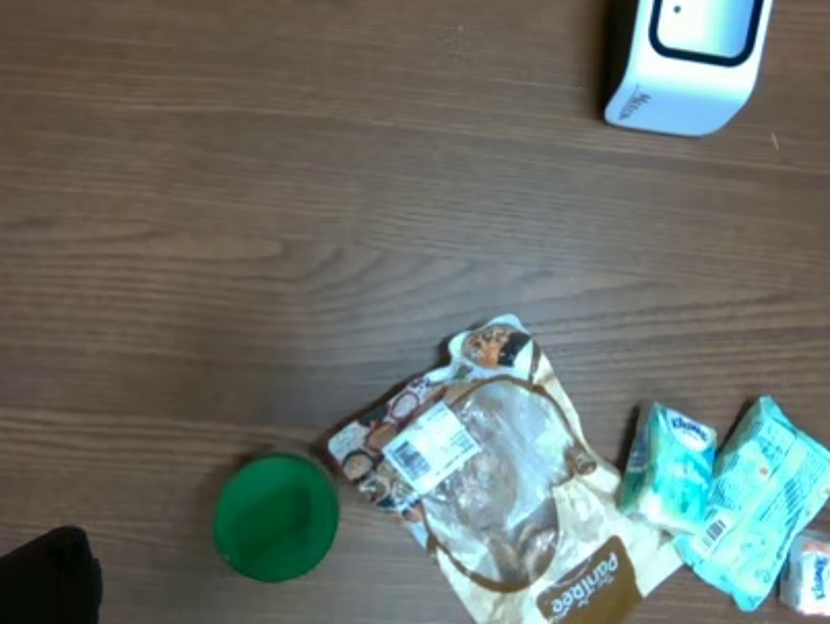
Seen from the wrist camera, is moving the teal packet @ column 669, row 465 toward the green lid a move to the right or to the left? left
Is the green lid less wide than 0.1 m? Yes.
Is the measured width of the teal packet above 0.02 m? Yes.
